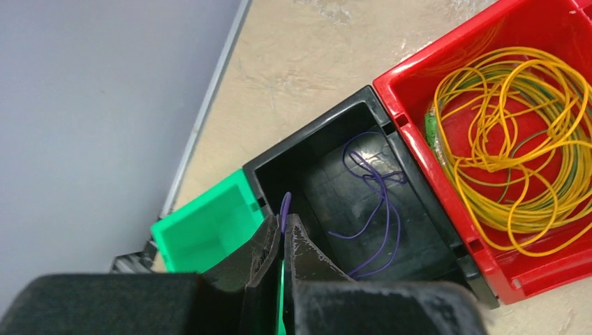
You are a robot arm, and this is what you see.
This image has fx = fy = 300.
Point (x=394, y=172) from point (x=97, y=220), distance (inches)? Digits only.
13.9
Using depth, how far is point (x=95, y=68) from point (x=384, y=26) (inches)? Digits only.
11.0
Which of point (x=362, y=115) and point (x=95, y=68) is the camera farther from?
point (x=95, y=68)
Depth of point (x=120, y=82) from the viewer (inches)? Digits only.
12.4
